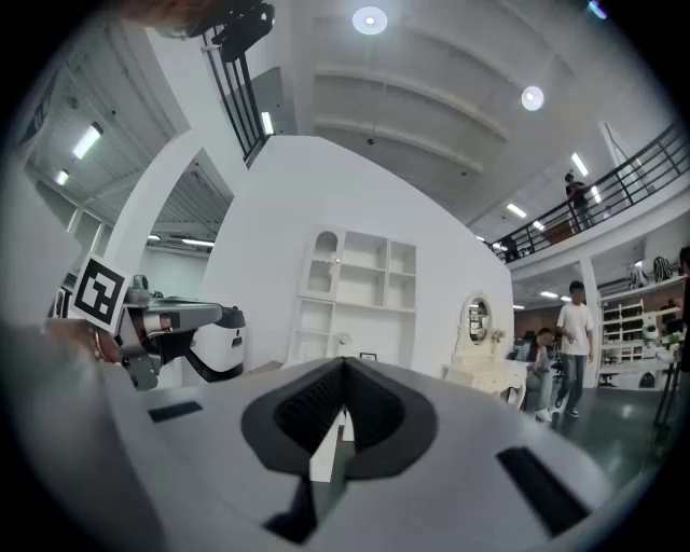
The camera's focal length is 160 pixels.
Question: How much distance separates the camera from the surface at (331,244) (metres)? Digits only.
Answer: 1.36

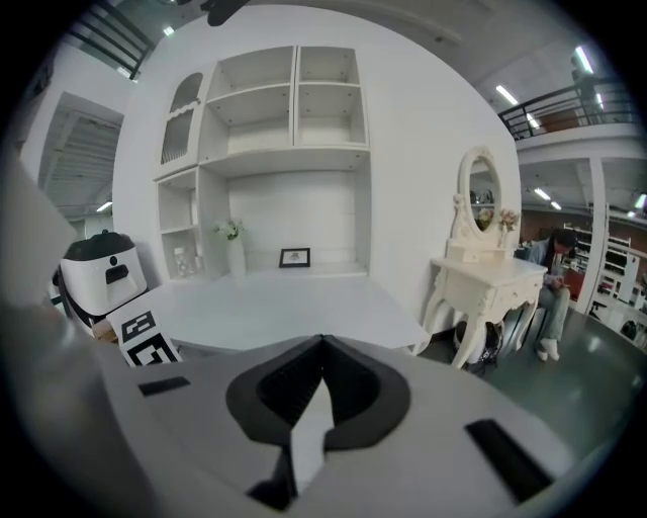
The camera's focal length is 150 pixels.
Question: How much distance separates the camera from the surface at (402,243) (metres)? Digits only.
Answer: 0.84

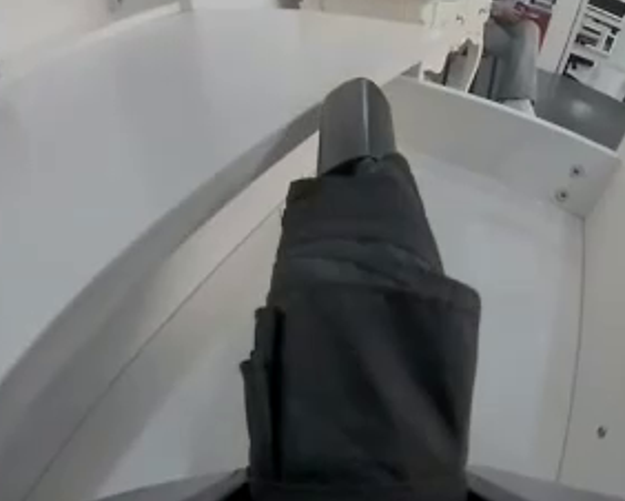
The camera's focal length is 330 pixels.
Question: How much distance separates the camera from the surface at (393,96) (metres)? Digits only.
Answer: 0.36

